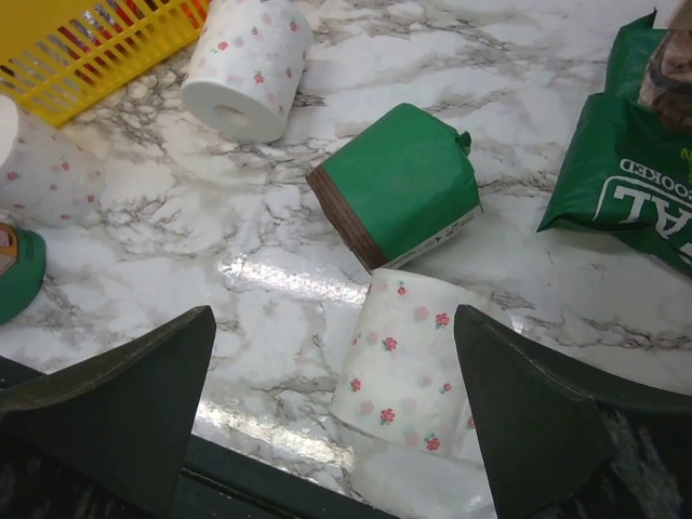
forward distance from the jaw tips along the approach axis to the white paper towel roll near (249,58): 32.1 centimetres
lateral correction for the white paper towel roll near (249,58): left
